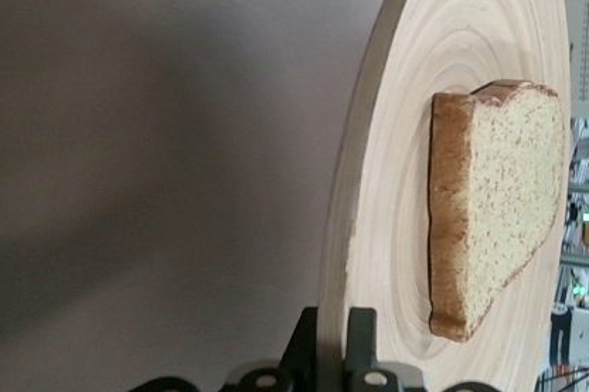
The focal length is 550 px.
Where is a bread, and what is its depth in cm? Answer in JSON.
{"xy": [496, 164], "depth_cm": 25.8}
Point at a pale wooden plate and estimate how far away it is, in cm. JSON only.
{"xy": [470, 16], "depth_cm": 24.3}
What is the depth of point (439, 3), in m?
0.213
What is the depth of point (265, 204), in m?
0.353
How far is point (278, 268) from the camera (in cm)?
37.2
